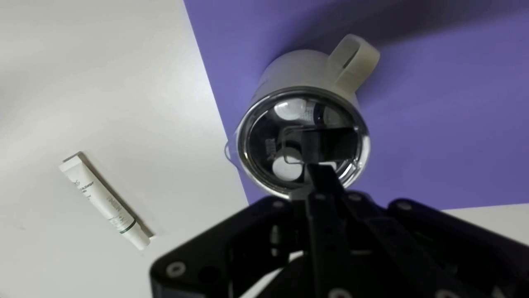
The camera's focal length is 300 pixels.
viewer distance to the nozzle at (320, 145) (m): 0.197
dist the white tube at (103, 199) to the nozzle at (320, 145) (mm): 290
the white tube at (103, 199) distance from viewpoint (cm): 36.4
